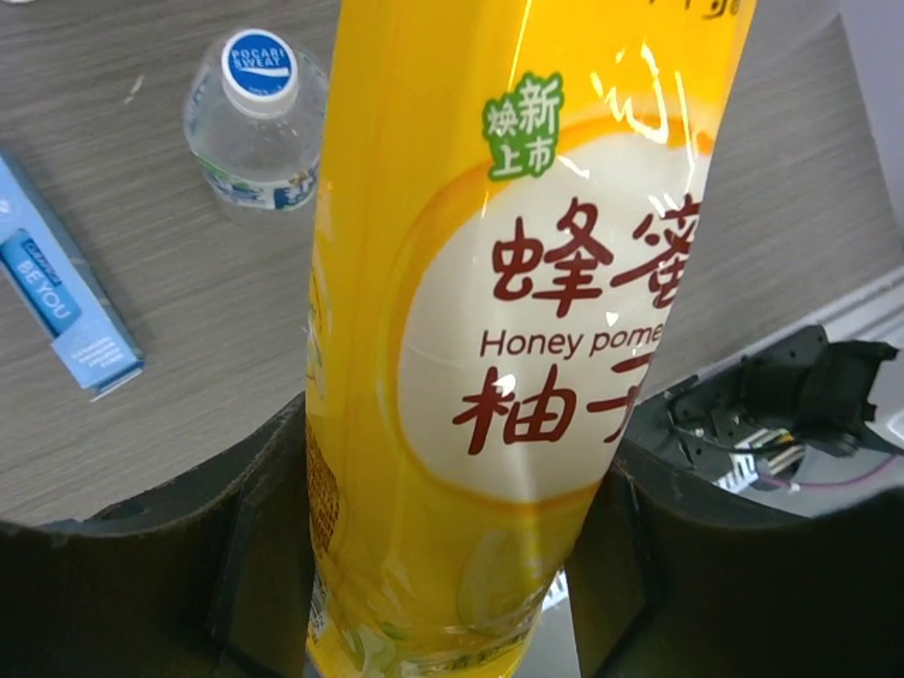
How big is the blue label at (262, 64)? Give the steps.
Physical span: about 2.4 cm
Endpoints: (229, 64), (291, 64)
Apparent span = 291 - 229 = 62 px
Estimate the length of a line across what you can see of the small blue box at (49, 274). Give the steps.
Physical span: about 4.4 cm
Endpoints: (20, 294), (81, 254)
Apparent span = sqrt((81 - 20)^2 + (294 - 254)^2) = 73 px
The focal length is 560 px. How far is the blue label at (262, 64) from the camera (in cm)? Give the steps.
Distance = focal length * physical span / apparent span = 560 * 2.4 / 62 = 21.7 cm
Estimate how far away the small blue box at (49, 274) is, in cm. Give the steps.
Distance = focal length * physical span / apparent span = 560 * 4.4 / 73 = 33.8 cm
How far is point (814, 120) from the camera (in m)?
0.568
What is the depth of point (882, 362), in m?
0.402
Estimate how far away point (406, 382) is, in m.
0.071
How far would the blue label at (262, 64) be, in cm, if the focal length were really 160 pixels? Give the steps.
Distance = focal length * physical span / apparent span = 160 * 2.4 / 62 = 6.2 cm
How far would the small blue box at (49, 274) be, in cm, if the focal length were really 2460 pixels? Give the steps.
Distance = focal length * physical span / apparent span = 2460 * 4.4 / 73 = 148.3 cm
